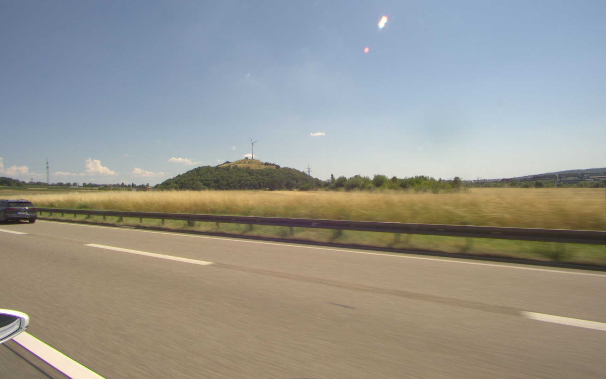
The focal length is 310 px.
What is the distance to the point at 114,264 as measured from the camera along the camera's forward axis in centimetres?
715

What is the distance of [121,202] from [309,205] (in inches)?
661

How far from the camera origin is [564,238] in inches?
285

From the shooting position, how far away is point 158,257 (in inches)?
322

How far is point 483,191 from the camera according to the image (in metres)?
13.2

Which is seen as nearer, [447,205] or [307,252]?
[307,252]

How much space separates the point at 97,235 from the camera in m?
12.8

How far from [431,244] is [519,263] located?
7.58ft

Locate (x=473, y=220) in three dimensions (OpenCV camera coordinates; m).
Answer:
(6.23, 0.88, 11.33)

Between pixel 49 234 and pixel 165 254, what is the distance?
7.94m

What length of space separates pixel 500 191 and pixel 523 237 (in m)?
6.62

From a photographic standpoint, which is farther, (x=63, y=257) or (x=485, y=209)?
(x=485, y=209)

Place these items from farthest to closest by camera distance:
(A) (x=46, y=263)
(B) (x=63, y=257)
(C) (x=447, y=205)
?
(C) (x=447, y=205) > (B) (x=63, y=257) > (A) (x=46, y=263)

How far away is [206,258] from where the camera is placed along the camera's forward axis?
8030 millimetres

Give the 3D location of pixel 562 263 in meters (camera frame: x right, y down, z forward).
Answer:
(5.96, 1.51, 7.14)

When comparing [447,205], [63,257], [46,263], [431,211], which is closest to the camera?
[46,263]

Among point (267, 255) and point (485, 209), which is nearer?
point (267, 255)

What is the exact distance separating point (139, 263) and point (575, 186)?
54.9 feet

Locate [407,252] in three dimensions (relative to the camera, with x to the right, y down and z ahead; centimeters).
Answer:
(297, 157, 883)

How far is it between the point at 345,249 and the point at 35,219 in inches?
808

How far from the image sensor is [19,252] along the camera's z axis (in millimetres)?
8655

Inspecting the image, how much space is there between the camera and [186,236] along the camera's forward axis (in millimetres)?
12609

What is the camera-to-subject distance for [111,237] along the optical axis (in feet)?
40.9
